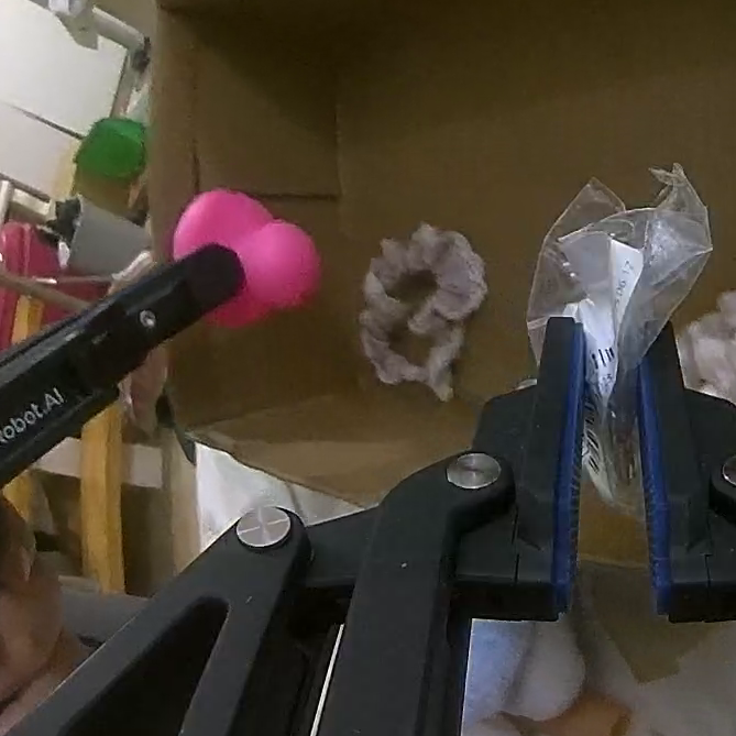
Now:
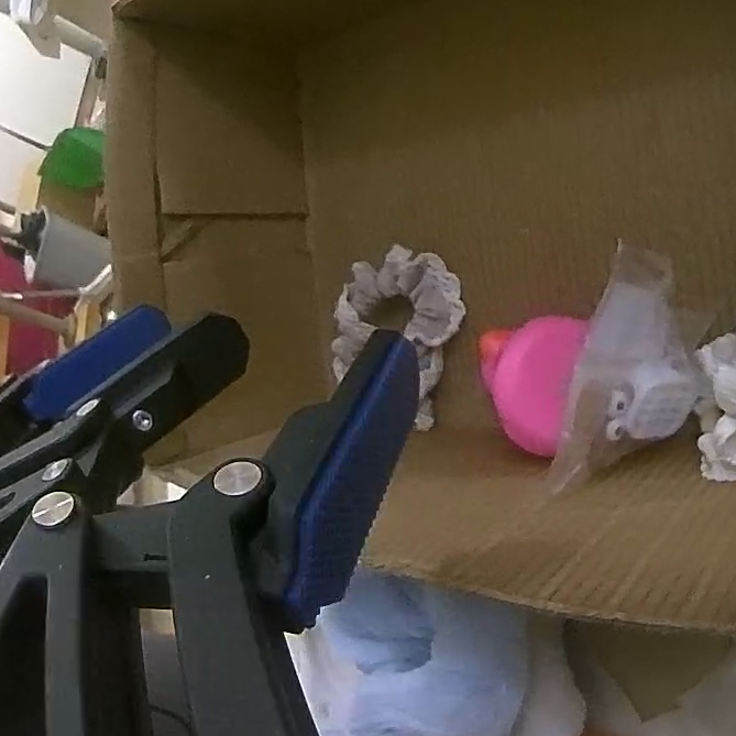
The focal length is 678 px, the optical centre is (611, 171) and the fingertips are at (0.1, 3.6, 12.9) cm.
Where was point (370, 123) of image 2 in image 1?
[401, 110]
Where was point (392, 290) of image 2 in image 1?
[418, 266]
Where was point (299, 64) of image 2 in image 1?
[335, 54]
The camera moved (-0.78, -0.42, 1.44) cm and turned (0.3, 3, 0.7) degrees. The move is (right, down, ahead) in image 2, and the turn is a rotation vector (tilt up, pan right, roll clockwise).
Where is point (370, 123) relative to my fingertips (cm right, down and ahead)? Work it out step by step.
Same point in image 1: (401, 110)
Lens distortion: small
Corrected for the turn = (401, 110) rotated by (-0.3, -3, -0.7) degrees = (361, 115)
Disparity in x = 361 - 370 = -9 px, too small to triangulate
Estimated depth ≈ 27.7 cm
Right of the camera ≈ -10.3 cm
Down from the camera ≈ -2.0 cm
From the fingertips = (right, down, depth) - fingertips = (-10.3, -2.0, 27.7) - (0.1, 3.6, 12.9) = (-10.4, -5.6, 14.8) cm
Between the fingers? no
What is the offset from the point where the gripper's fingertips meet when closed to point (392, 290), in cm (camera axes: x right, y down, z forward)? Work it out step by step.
Same point in image 1: (418, 266)
Lens distortion: too large to triangulate
Estimated depth ≈ 24.8 cm
Right of the camera ≈ -8.4 cm
Down from the camera ≈ 4.6 cm
From the fingertips = (right, down, depth) - fingertips = (-8.4, 4.6, 24.8) - (0.1, 3.6, 12.9) = (-8.5, 1.0, 11.9) cm
Between the fingers? no
